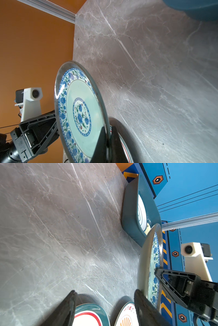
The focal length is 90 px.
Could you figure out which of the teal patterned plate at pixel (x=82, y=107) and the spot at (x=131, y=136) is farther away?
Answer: The spot at (x=131, y=136)
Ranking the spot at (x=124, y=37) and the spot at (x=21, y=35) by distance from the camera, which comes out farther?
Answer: The spot at (x=21, y=35)
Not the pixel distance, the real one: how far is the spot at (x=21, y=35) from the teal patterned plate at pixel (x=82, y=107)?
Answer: Approximately 0.585 m
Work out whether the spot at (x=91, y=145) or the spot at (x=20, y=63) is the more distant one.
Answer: The spot at (x=20, y=63)
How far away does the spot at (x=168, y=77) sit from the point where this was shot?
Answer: Approximately 0.160 m
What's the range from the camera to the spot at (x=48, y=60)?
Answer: Approximately 0.543 m
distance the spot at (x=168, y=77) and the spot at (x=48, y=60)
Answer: Approximately 0.612 m
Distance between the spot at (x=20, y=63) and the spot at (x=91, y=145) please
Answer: Approximately 0.580 m
